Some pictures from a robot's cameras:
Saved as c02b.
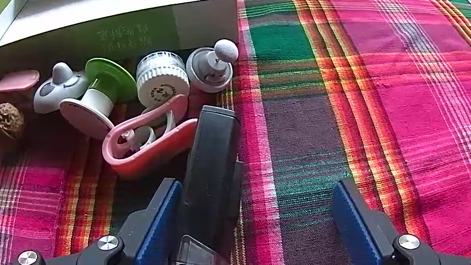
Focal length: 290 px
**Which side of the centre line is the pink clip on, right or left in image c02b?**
Left.

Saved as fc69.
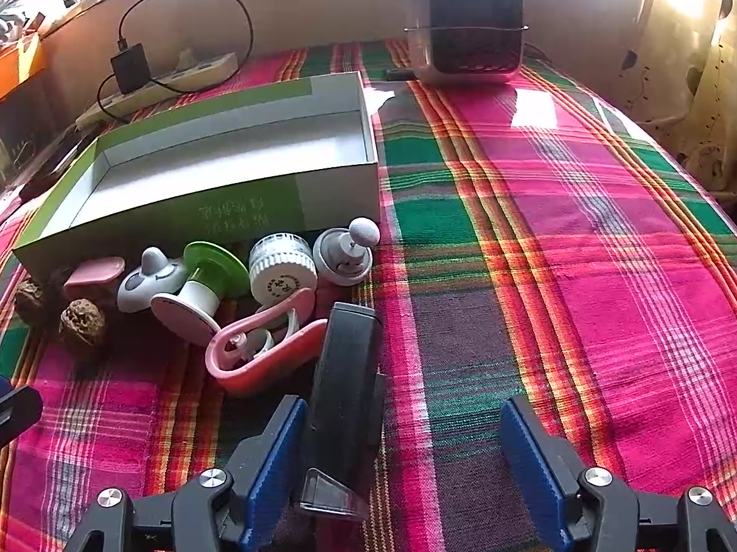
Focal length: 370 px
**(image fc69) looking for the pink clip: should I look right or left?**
Left.

